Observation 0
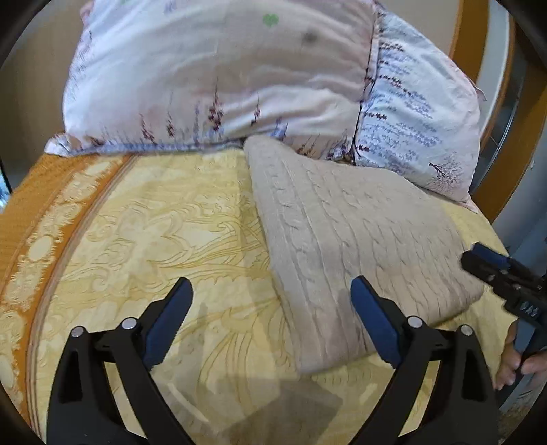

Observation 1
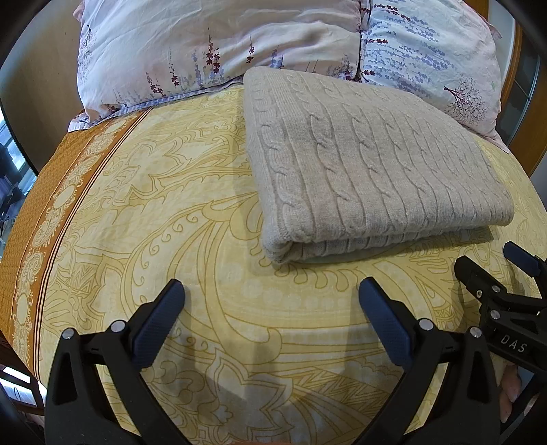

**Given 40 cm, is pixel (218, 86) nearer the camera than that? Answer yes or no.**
yes

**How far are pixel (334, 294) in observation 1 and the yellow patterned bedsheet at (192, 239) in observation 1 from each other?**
approx. 9.5 cm

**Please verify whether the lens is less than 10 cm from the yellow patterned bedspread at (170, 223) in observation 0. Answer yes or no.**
no

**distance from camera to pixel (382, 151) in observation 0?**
approx. 30.6 cm

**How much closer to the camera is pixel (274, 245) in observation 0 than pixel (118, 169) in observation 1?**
3.8 cm

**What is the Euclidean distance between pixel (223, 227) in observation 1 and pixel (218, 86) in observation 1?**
approx. 25.7 cm

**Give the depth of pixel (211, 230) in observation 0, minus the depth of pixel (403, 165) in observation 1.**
7.1 cm

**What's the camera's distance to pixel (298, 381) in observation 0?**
approx. 11.0 cm

